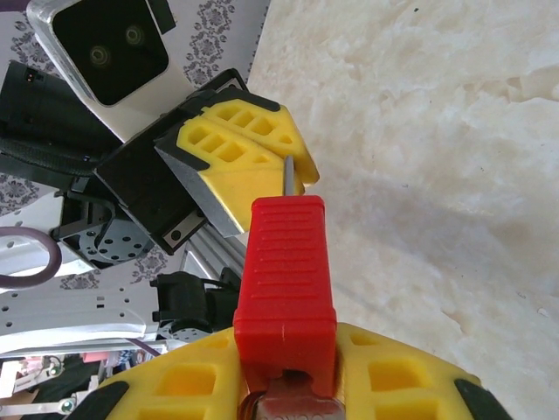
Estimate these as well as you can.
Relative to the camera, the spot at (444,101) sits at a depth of 31.9cm.
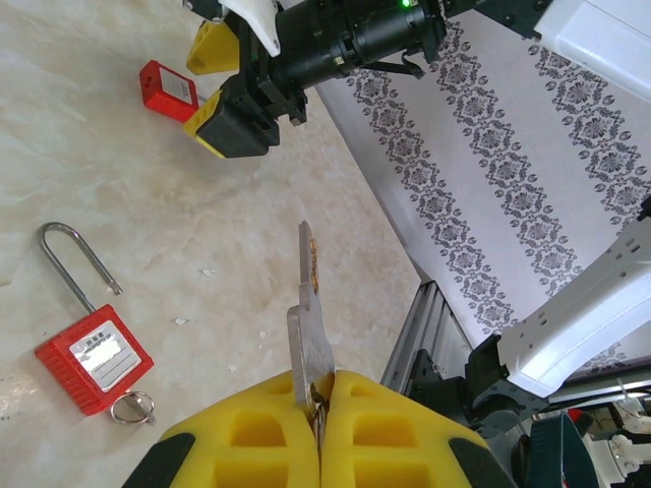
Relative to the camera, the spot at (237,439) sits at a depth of 7.0cm.
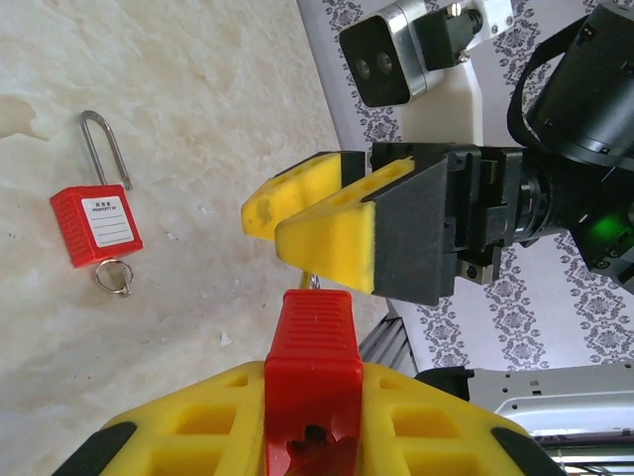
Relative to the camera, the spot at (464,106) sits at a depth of 17.8cm.
